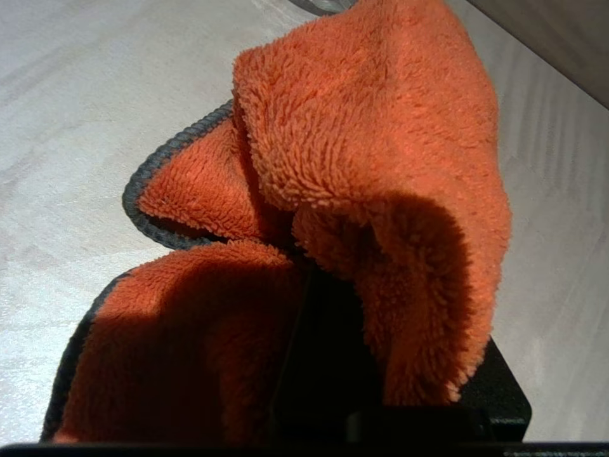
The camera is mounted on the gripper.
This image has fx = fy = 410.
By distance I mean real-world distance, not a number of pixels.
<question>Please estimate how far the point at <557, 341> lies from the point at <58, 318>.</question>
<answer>6.4 inches</answer>
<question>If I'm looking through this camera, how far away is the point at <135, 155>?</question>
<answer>5.3 inches</answer>
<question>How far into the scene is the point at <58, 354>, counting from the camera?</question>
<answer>4.4 inches</answer>
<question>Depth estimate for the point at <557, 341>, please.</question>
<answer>5.7 inches</answer>
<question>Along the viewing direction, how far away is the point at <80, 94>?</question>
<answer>5.4 inches</answer>
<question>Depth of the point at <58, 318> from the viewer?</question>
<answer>4.5 inches</answer>
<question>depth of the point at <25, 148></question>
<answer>5.0 inches</answer>
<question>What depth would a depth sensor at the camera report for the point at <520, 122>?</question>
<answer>6.9 inches</answer>
